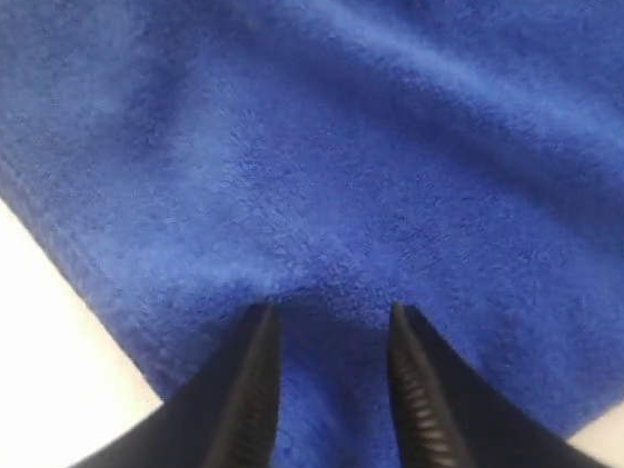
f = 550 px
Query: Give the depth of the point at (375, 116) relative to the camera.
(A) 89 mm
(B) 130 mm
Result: B
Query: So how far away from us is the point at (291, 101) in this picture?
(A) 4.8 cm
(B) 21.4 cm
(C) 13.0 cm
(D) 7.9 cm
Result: C
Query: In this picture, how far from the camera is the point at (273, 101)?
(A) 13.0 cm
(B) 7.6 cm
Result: A
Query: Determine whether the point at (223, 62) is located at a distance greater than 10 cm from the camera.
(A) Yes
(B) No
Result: A
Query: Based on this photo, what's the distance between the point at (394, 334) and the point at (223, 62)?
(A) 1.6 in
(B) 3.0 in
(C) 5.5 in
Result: B
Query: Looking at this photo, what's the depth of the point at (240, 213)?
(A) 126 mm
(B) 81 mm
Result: A
